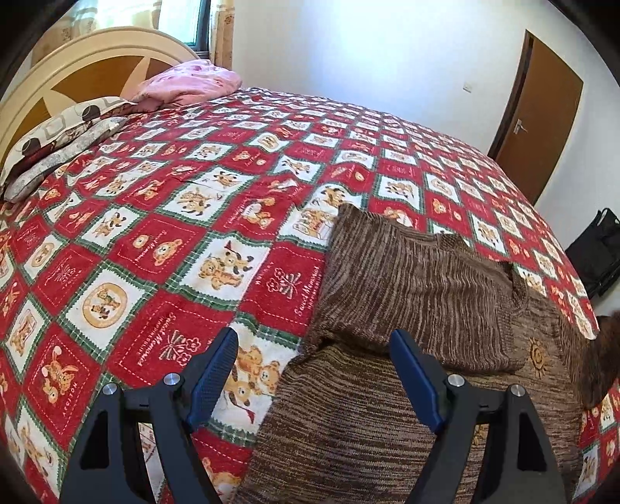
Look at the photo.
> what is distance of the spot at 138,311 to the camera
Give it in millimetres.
The spot at 138,311 appears at a camera distance of 142 mm.
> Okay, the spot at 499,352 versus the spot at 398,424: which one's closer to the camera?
For the spot at 499,352 versus the spot at 398,424, closer to the camera is the spot at 398,424.
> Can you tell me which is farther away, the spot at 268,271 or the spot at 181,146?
Comparing how far the spot at 268,271 and the spot at 181,146 are from the camera, the farther is the spot at 181,146.
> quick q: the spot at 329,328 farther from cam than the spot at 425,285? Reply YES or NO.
NO
